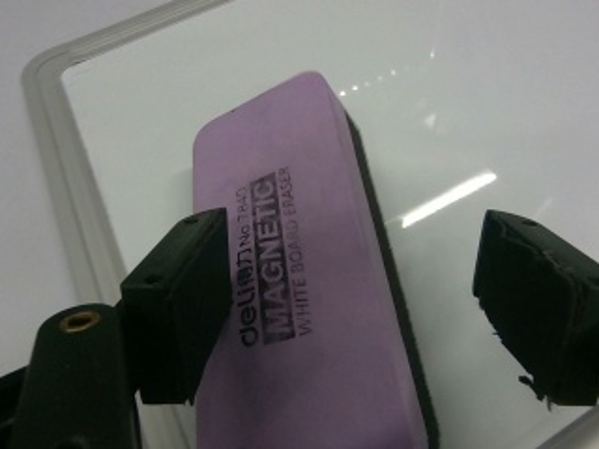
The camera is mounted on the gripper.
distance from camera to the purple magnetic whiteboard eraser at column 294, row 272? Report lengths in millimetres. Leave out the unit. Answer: 91
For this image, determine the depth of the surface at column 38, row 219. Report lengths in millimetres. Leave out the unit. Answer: 172
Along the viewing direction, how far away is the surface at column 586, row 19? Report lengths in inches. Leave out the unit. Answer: 7.2
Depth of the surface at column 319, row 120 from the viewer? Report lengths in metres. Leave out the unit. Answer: 0.113
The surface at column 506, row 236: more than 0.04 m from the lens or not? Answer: Yes.
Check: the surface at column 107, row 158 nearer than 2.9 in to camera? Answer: No.
